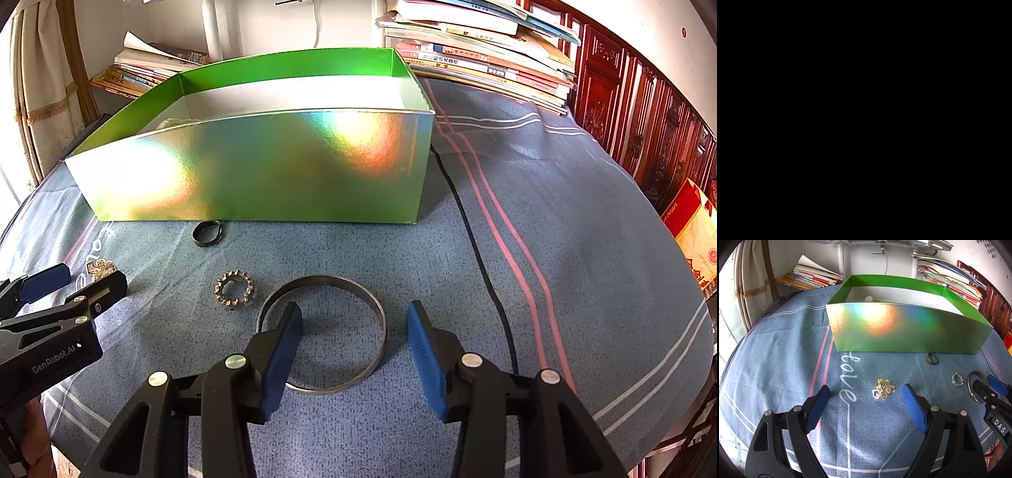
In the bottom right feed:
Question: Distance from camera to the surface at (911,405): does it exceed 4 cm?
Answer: yes

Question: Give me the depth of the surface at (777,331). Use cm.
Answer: Estimated at 21.1 cm.

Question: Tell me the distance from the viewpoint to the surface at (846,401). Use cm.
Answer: Depth: 11.4 cm.

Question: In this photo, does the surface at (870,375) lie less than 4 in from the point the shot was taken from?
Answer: no

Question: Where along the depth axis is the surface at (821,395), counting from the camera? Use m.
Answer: Roughly 0.093 m.

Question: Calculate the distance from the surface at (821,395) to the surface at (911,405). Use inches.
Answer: I get 3.2 in.

